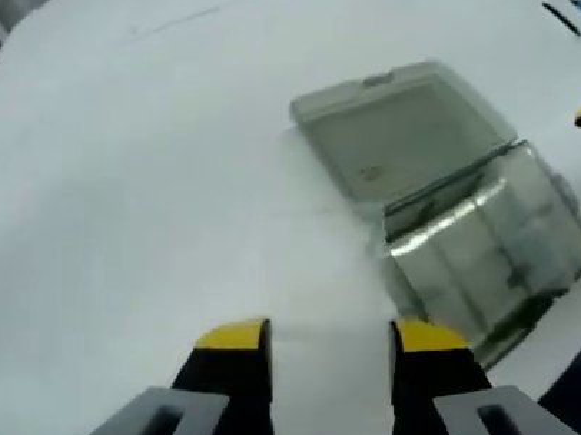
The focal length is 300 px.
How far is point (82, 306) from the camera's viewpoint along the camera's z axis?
0.683 ft

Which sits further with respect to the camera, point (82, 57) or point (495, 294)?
point (82, 57)

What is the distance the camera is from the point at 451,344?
0.268ft

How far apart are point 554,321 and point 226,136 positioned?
1.093 feet

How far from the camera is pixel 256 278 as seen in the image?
21.2 centimetres

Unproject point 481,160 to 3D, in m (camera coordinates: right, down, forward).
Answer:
(0.141, -0.040, 0.191)

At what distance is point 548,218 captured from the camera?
0.187 m

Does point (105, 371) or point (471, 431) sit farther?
point (105, 371)

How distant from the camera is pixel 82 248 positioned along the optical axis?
0.228 metres

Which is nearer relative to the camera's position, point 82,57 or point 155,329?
point 155,329

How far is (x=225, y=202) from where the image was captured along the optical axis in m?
0.236

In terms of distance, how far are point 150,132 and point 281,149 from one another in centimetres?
13.5

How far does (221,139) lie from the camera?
0.850 ft

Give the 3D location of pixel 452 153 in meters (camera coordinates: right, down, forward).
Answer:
(0.133, -0.051, 0.221)

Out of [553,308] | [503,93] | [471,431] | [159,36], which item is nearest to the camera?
[471,431]

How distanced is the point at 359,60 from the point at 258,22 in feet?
0.486

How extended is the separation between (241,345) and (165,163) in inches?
8.20

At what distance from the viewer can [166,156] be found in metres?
0.257

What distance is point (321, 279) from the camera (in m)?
0.209

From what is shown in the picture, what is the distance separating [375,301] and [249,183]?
130 mm

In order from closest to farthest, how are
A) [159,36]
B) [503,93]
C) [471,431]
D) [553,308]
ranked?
[471,431]
[553,308]
[503,93]
[159,36]

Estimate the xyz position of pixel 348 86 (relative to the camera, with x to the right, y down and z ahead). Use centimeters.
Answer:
(4.8, -11.1, 23.9)

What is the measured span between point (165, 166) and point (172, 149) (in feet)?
0.060
